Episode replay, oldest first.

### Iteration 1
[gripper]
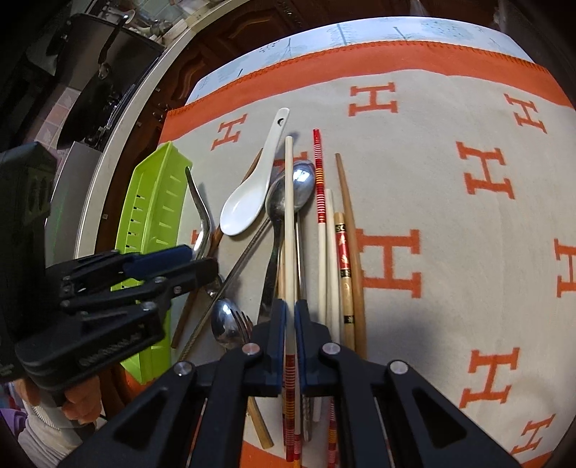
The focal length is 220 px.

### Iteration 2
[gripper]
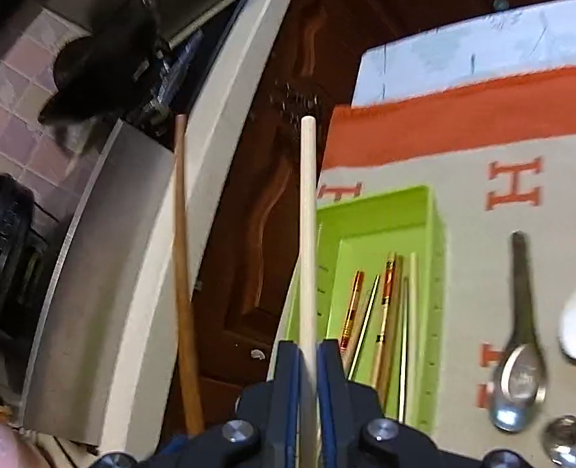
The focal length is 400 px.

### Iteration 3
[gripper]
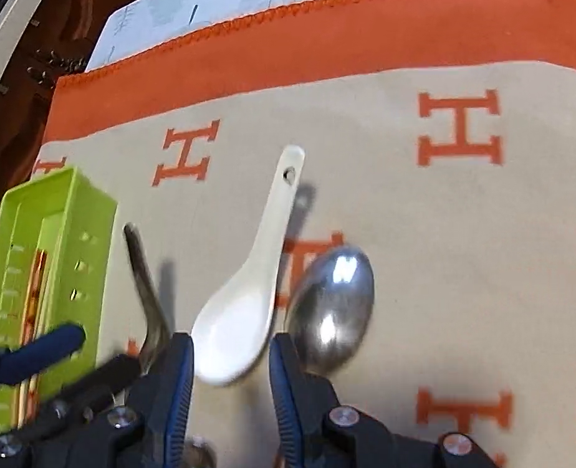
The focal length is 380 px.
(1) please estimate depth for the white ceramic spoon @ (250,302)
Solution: 0.191 meters.
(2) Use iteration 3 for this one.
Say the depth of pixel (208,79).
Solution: 0.264 meters.
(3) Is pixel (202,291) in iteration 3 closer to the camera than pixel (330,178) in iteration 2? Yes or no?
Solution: Yes.
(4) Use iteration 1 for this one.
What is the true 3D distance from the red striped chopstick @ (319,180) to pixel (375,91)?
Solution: 0.113 meters.
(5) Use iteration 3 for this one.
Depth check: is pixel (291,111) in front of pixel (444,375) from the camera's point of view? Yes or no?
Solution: No.
